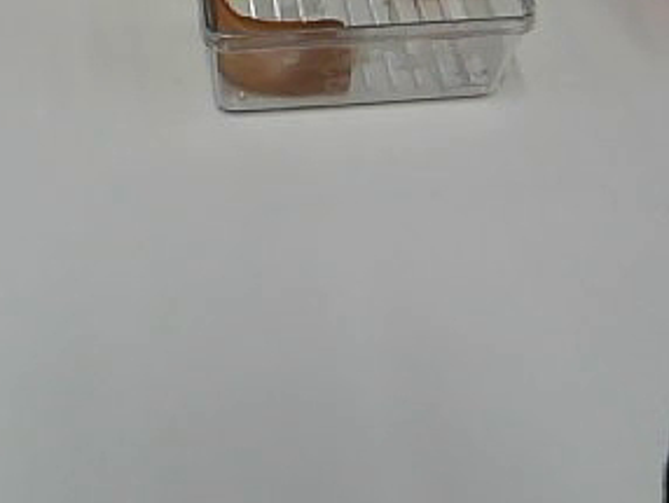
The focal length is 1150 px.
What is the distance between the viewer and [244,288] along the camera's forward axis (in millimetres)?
426

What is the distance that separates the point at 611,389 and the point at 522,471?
47 mm

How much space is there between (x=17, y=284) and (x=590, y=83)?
10.01 inches

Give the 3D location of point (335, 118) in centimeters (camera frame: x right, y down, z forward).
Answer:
(0.1, -5.5, 47.8)

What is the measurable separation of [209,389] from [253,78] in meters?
0.137

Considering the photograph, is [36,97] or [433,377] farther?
[36,97]

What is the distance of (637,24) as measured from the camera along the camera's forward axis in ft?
1.724

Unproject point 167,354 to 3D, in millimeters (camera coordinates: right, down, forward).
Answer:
(-59, 36, 407)

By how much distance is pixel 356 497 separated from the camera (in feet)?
1.259

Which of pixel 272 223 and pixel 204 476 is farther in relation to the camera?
pixel 272 223

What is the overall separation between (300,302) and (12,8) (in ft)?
0.648

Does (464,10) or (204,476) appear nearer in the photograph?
(204,476)

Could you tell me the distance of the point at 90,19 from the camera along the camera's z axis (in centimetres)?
49.9

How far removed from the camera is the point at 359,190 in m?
0.457

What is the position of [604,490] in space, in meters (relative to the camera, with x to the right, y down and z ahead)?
(0.086, 0.076, 0.394)

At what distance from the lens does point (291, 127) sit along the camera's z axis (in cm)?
47.3

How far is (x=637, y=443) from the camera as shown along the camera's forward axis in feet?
1.330

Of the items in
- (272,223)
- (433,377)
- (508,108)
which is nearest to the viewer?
(433,377)

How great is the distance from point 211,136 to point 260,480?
0.148 meters

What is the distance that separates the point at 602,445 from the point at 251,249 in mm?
139

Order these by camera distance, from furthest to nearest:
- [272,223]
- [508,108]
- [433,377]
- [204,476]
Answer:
[508,108]
[272,223]
[433,377]
[204,476]

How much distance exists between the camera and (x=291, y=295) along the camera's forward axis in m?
0.426

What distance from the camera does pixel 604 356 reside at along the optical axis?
1.390ft
